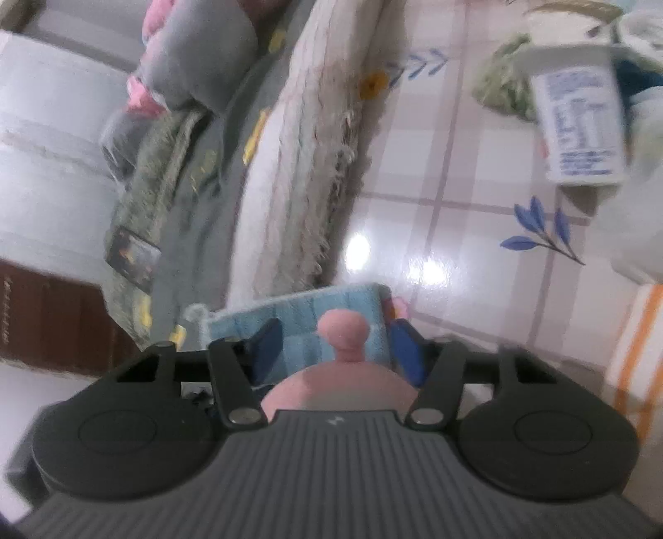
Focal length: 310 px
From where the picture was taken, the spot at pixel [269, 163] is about 23.5 cm away.
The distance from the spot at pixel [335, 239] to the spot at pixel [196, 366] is 18.0 cm.
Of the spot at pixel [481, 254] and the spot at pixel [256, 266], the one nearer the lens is the spot at pixel [481, 254].
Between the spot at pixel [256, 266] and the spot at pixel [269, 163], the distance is 8.3 cm.
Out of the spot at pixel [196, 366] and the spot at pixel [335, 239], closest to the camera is the spot at pixel [196, 366].
